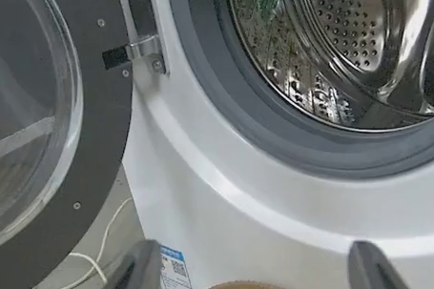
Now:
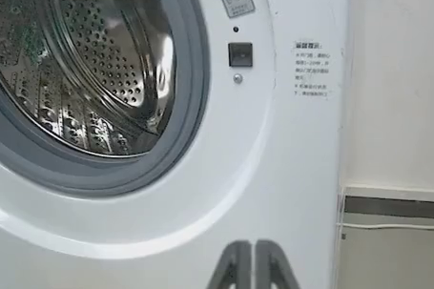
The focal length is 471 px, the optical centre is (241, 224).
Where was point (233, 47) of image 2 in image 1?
out of view
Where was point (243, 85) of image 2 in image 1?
out of view
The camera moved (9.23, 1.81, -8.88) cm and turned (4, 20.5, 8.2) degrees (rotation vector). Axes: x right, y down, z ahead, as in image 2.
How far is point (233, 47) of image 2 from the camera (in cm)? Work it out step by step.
In image 1: out of view, so can't triangulate
Depth by eye ≈ 43.0 cm
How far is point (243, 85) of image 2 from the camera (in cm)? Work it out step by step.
In image 1: out of view, so can't triangulate
Depth by eye ≈ 44.7 cm
